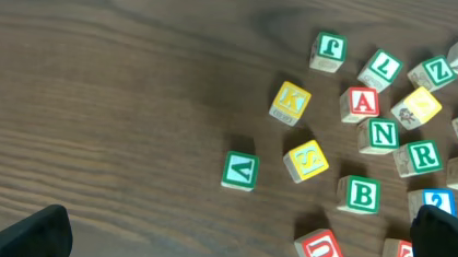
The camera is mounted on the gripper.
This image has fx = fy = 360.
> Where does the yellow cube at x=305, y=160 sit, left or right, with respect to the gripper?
Right.
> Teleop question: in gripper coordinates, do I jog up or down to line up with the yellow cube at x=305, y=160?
Down.
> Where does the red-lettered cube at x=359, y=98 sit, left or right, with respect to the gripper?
Right.
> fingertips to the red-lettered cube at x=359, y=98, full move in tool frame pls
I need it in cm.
Right: 12.1 centimeters; down: 8.4 centimeters; forward: 25.3 centimeters.
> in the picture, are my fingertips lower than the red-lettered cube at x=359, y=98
Yes.
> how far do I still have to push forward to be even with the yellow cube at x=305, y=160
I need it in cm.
Approx. 20.6 centimeters.
